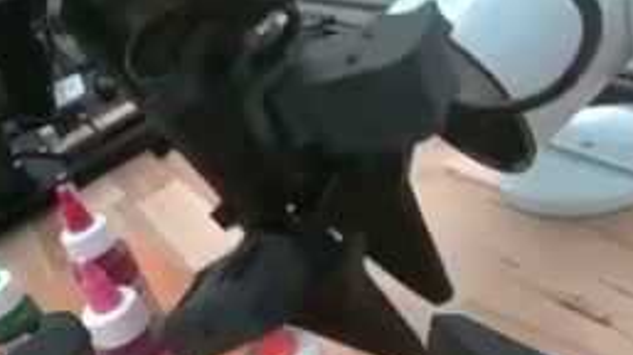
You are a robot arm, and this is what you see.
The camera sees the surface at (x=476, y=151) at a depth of 17.7 in.
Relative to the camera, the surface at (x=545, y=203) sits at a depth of 18.3 in.
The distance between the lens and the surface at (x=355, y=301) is 12.4 in.
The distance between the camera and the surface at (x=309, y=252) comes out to 11.3 in.
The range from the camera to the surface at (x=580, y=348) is 14.7 in.
